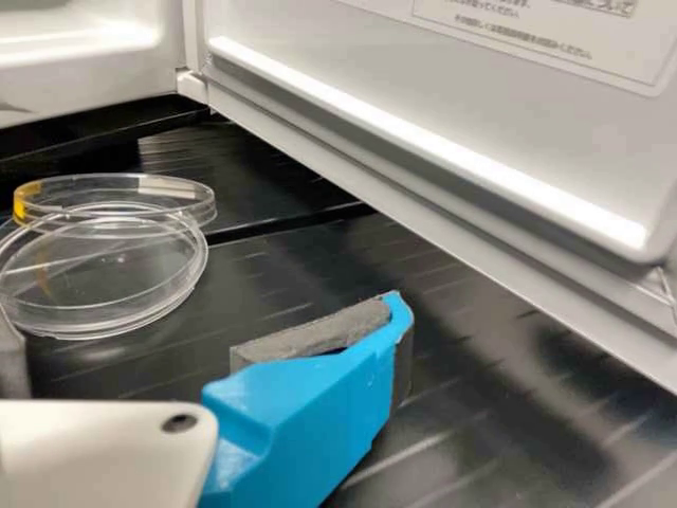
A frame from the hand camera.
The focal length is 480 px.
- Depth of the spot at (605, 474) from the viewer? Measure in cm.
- 17.5 centimetres
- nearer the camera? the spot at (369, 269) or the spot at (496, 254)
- The spot at (496, 254)
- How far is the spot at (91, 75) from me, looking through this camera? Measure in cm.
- 29.6 centimetres
